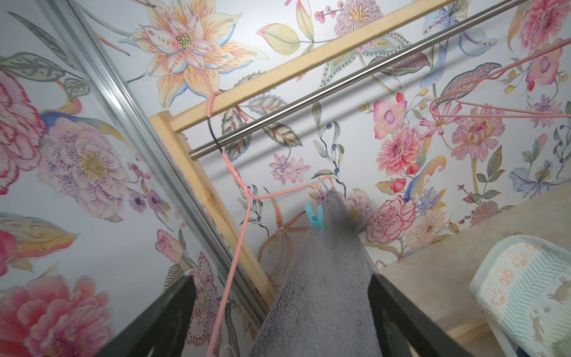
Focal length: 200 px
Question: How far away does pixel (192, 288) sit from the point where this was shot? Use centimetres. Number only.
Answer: 9.7

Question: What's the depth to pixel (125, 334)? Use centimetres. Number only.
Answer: 6.3

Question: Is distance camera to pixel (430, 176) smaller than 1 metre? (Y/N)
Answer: Y

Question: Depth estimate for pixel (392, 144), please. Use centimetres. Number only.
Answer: 49.3

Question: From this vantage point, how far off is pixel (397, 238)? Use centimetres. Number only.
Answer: 59.2

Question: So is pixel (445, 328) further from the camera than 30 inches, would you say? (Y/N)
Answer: N

